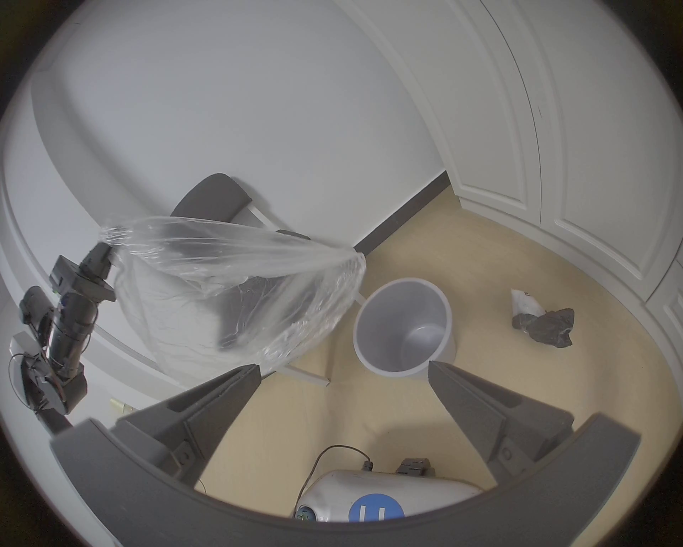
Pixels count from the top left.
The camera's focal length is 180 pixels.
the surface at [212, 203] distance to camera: 0.58 metres.
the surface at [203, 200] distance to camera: 0.56 metres.
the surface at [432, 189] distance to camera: 0.89 metres.
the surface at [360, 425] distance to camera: 0.48 metres.
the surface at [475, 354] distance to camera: 0.41 metres.
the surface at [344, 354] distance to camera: 0.69 metres.
